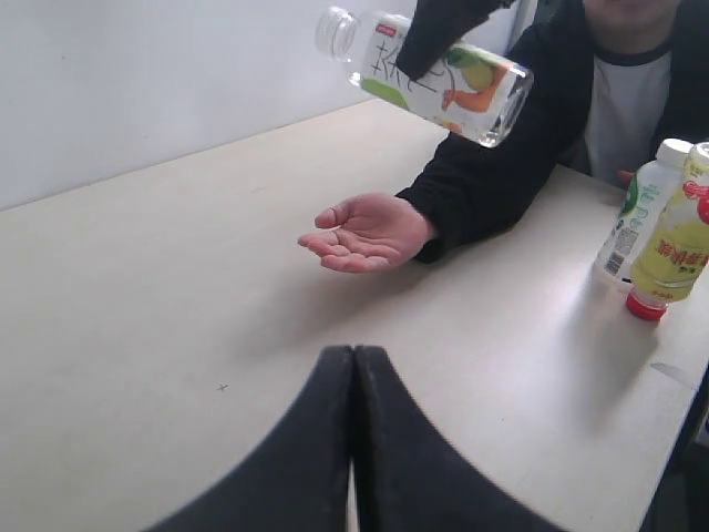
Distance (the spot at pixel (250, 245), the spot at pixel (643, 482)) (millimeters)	449
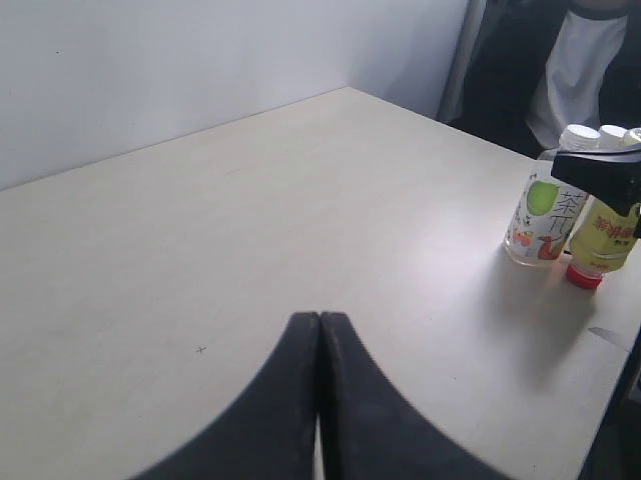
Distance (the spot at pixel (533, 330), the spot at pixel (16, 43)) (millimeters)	680
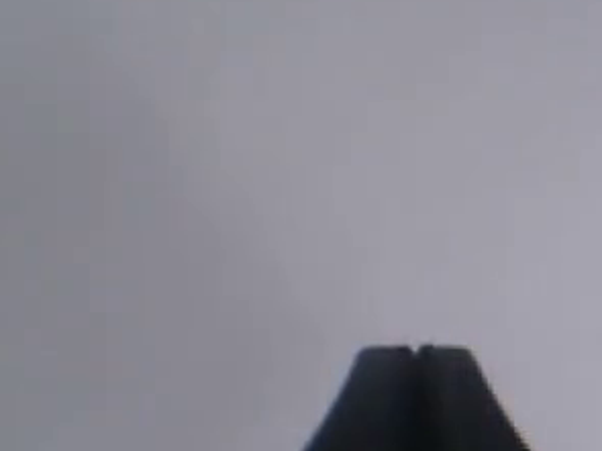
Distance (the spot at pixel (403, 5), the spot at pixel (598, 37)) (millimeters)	74
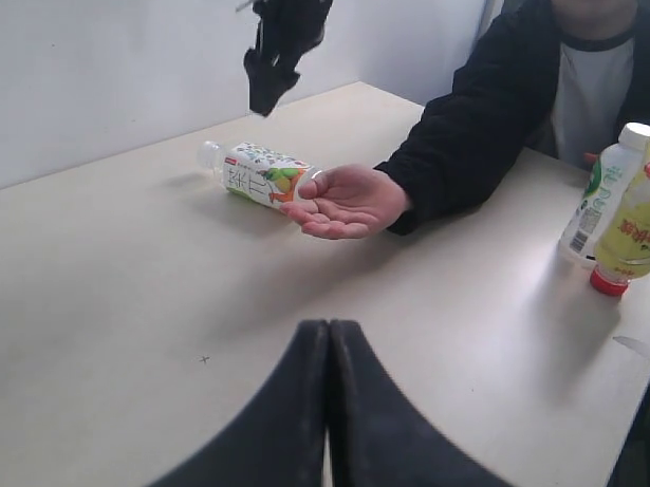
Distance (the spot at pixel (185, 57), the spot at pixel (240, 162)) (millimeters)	226
